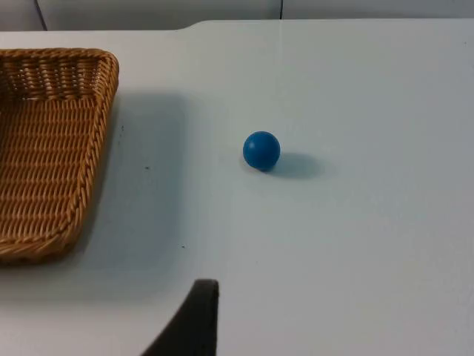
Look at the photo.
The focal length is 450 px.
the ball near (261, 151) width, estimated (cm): 4.2
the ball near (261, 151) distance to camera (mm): 494
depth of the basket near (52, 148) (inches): 20.7
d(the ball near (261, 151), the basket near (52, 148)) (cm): 24.3
